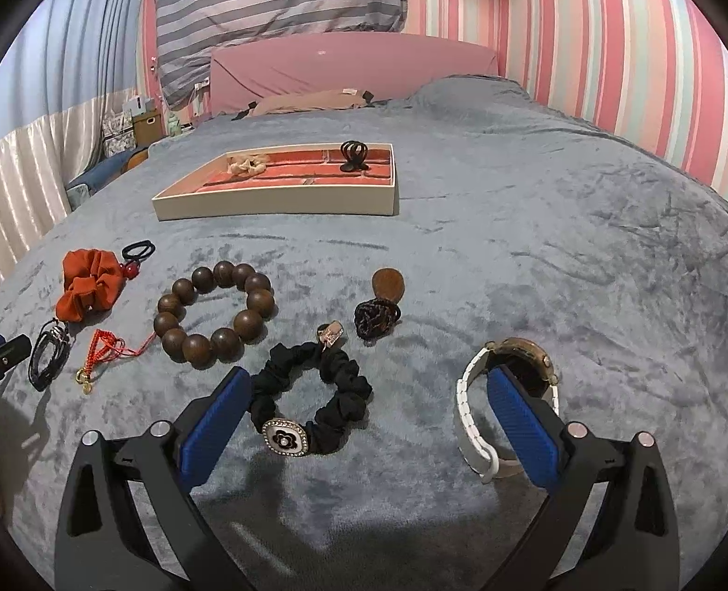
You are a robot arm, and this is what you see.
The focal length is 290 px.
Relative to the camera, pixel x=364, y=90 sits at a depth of 1.517 m.
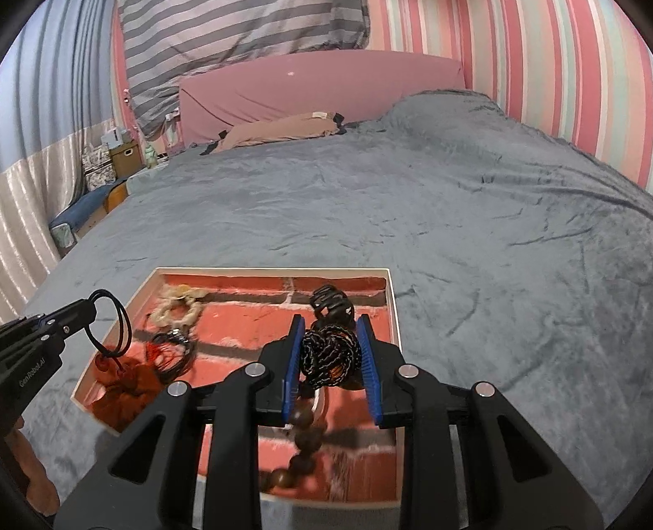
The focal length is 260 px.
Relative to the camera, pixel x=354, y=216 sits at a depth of 0.468 m.
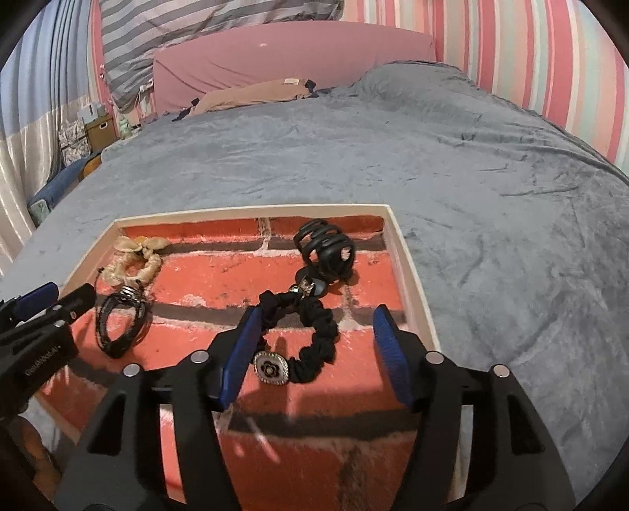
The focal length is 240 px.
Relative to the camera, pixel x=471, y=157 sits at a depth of 0.397 m.
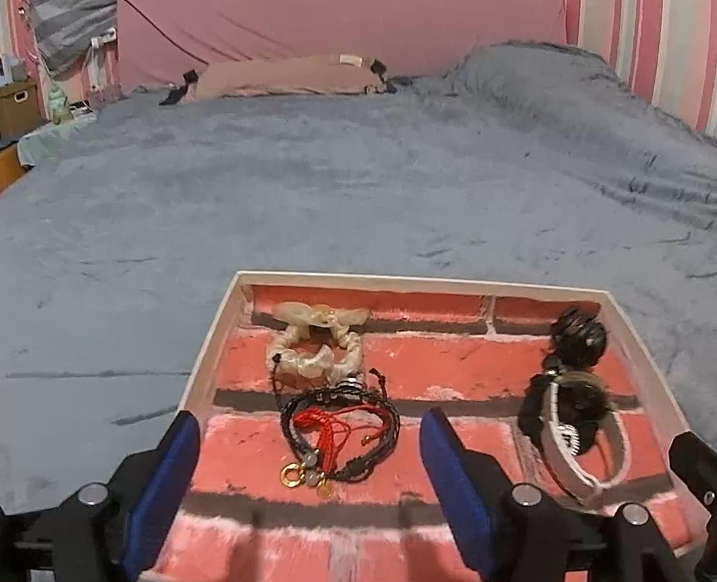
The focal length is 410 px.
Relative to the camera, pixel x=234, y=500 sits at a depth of 0.195 m.
